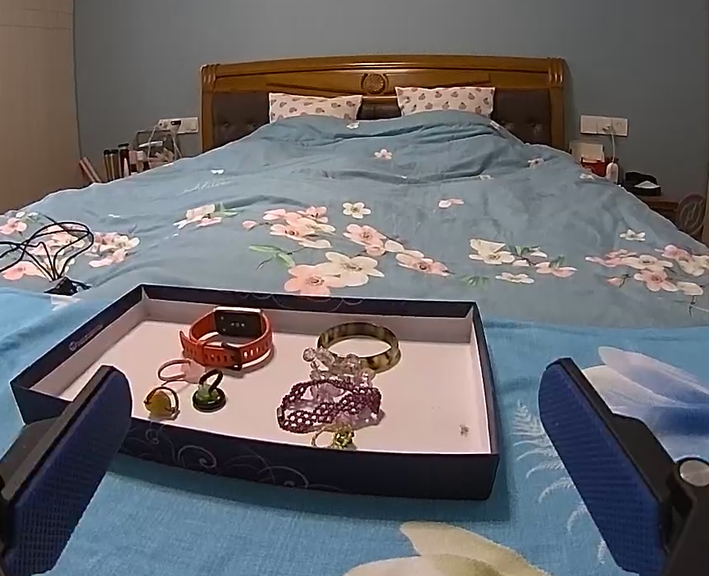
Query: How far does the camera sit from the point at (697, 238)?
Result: About 219.0 cm.
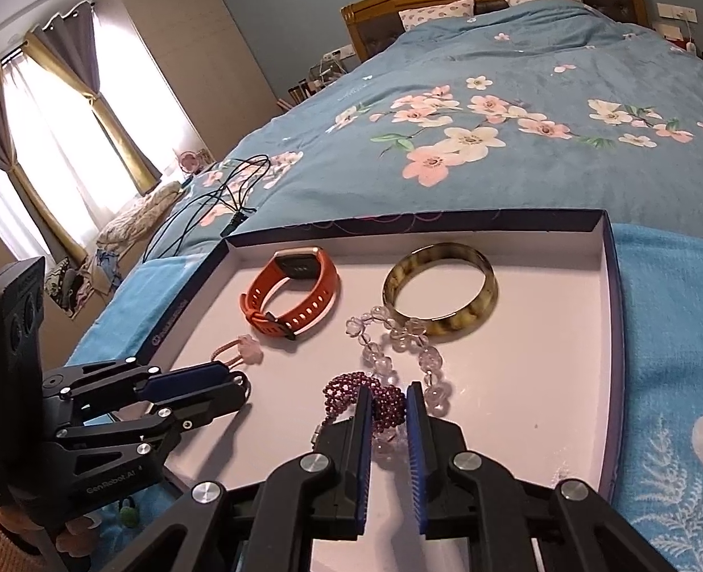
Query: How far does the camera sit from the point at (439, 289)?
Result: About 18.8 cm.
